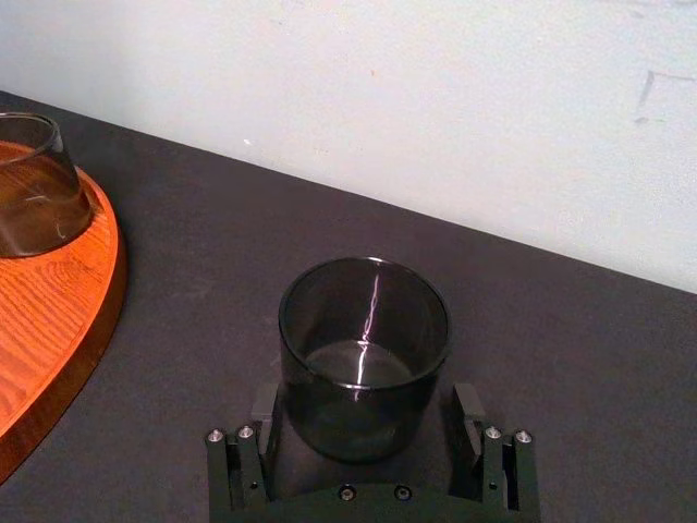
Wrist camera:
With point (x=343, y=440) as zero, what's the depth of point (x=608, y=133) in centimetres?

7.5cm

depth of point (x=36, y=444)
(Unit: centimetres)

17.7cm

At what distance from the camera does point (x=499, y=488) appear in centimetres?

13.9cm

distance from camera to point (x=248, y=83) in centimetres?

31.6cm

